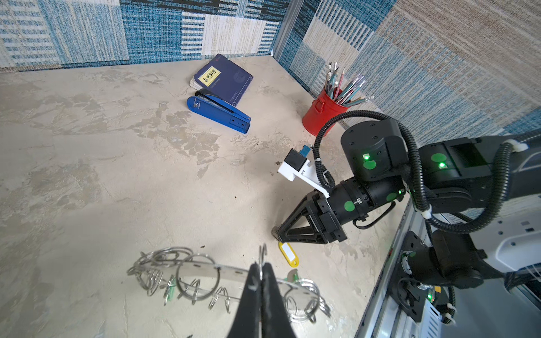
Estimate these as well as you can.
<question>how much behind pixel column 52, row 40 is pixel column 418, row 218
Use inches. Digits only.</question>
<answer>7.0</answer>
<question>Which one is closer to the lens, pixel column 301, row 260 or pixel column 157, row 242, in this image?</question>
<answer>pixel column 157, row 242</answer>
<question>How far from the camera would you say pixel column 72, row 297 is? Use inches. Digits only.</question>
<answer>8.8</answer>
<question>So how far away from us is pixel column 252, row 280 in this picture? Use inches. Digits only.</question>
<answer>3.1</answer>
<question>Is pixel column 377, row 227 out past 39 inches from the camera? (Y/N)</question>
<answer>N.</answer>
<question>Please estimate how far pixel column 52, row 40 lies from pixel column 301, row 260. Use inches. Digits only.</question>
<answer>24.8</answer>
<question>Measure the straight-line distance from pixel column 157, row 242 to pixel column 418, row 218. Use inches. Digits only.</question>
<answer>26.5</answer>
